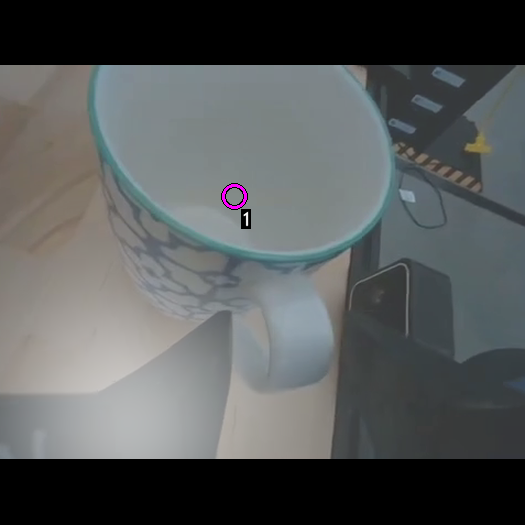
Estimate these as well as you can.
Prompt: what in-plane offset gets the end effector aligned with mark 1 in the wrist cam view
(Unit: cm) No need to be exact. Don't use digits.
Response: two centimetres to the left and three centimetres up

